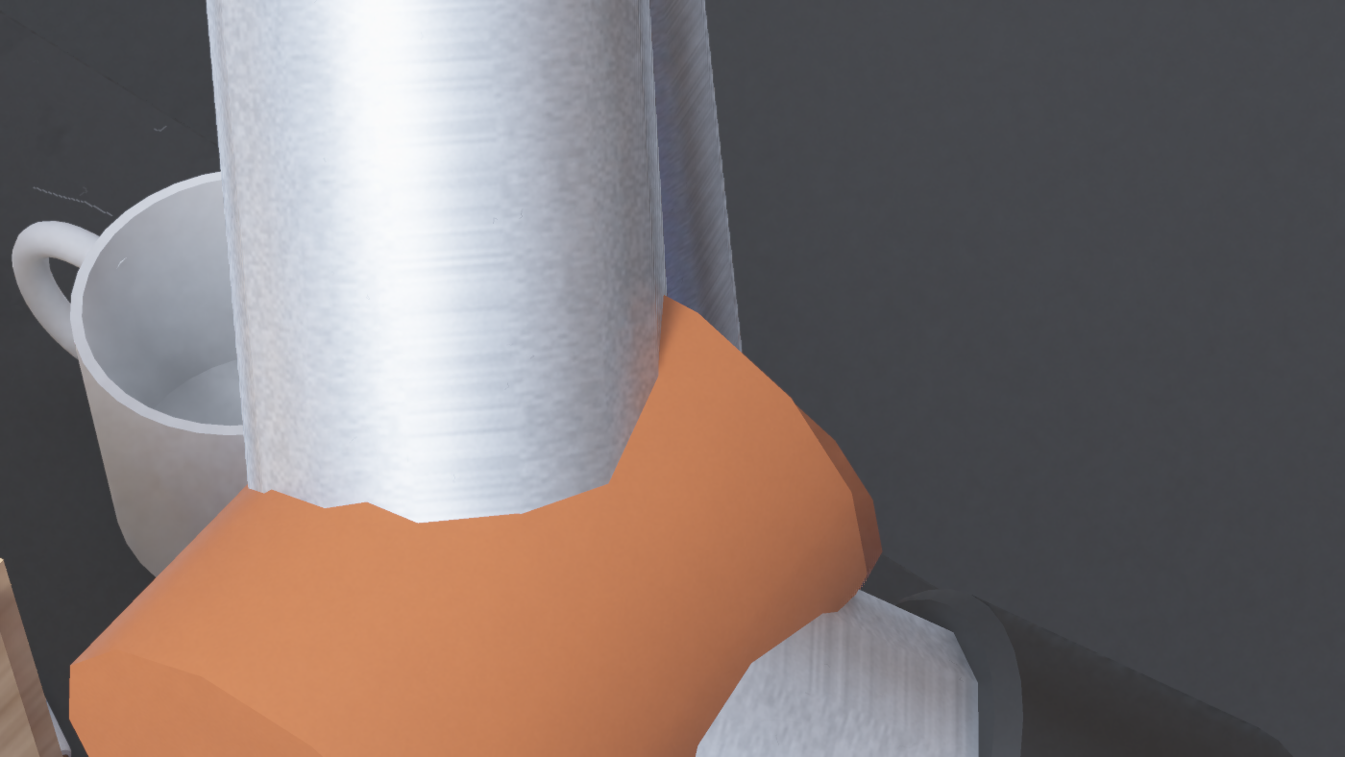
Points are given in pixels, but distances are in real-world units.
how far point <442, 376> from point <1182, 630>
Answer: ~1206 mm
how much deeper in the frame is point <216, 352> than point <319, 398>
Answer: ~424 mm
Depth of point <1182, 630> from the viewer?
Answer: ~1532 mm
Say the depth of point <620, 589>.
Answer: ~380 mm
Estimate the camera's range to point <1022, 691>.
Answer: ~419 mm
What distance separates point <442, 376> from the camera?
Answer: ~374 mm
